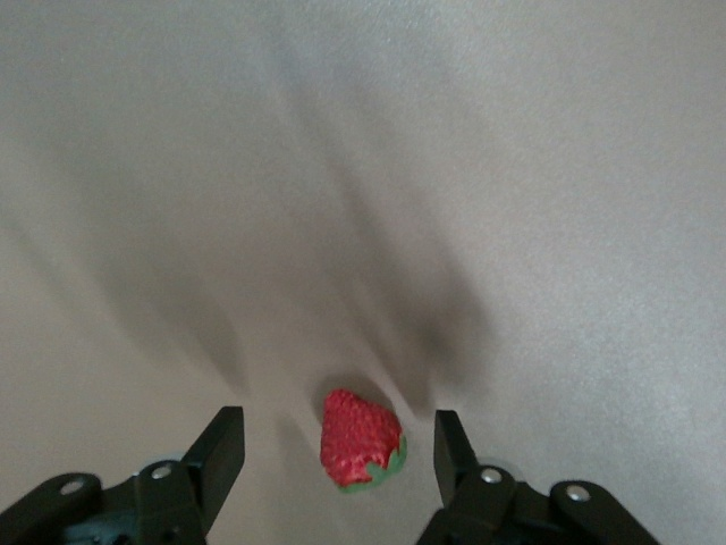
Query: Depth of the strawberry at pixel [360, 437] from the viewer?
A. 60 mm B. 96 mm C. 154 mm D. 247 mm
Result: C.
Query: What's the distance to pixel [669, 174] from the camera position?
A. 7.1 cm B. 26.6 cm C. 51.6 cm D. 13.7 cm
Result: D.
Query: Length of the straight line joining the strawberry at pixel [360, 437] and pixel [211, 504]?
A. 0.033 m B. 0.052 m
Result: B.
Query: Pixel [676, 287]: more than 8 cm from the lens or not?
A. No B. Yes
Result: B.
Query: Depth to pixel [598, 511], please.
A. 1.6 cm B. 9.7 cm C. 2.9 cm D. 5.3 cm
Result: B.
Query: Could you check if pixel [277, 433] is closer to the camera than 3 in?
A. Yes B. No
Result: B.
